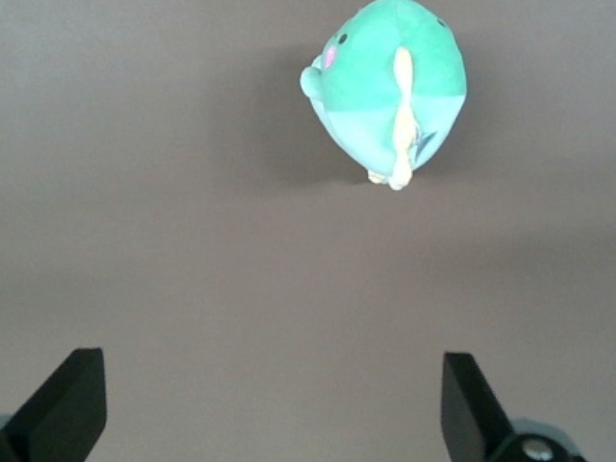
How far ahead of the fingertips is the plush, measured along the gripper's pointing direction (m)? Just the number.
0.223
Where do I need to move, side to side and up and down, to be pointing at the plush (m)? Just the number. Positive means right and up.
0.057, 0.080
